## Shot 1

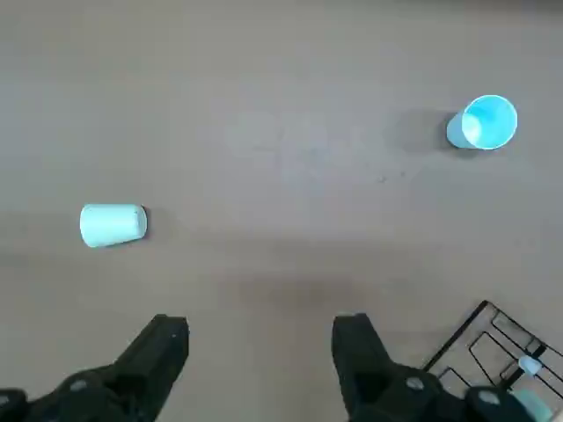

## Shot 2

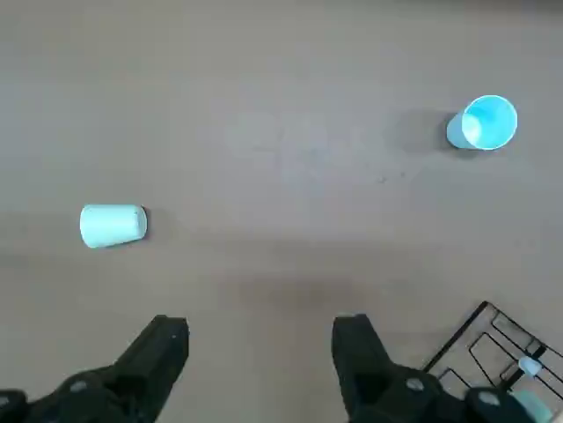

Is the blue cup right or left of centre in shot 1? left
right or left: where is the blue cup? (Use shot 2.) left
